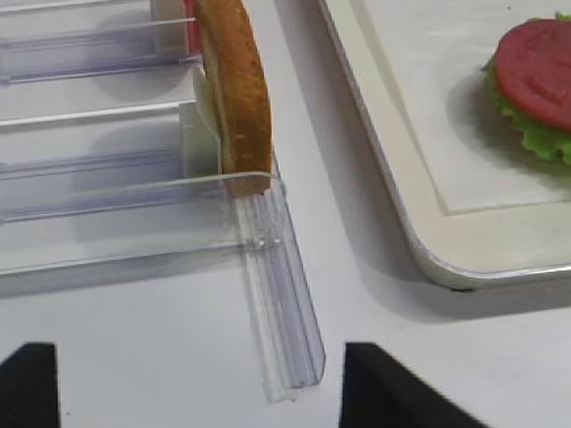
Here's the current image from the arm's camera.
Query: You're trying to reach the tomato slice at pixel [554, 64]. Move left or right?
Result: right
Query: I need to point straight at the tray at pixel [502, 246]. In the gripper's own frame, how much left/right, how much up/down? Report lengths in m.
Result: right: 0.154 m; down: 0.052 m
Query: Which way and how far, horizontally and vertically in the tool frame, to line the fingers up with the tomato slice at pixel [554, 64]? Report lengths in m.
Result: right: 0.196 m; up: 0.029 m
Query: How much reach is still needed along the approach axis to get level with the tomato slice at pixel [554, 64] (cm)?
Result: 26.0 cm
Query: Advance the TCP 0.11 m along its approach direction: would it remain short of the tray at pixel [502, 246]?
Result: yes
